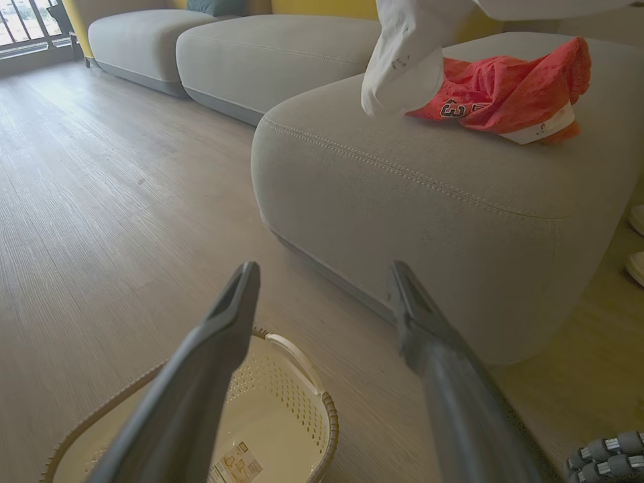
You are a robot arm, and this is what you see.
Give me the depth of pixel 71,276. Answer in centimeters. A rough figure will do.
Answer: Looks like 78 cm.
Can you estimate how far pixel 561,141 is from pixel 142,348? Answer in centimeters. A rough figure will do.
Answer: That's roughly 75 cm.
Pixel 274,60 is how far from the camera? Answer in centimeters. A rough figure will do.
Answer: It's roughly 106 cm from the lens.
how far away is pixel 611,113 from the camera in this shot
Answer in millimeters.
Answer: It's roughly 474 mm from the lens.
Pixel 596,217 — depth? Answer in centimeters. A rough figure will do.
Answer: Roughly 36 cm.
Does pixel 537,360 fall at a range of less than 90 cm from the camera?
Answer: yes
